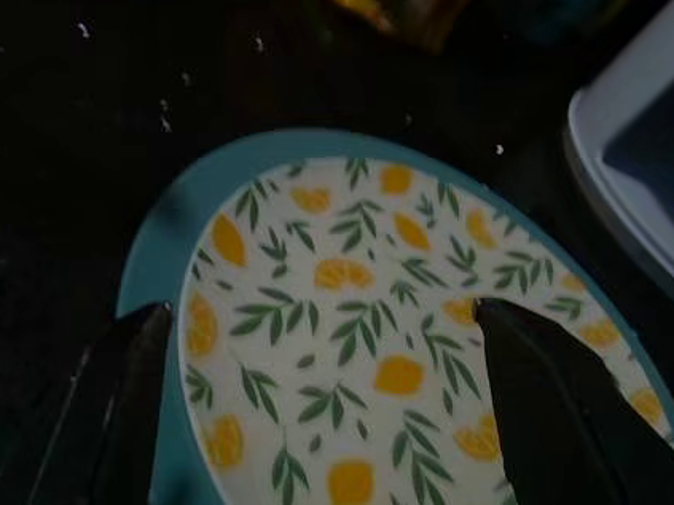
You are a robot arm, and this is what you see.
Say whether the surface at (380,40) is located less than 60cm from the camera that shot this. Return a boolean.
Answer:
True
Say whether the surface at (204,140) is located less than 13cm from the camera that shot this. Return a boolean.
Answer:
False
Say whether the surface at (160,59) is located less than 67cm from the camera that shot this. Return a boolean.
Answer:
True
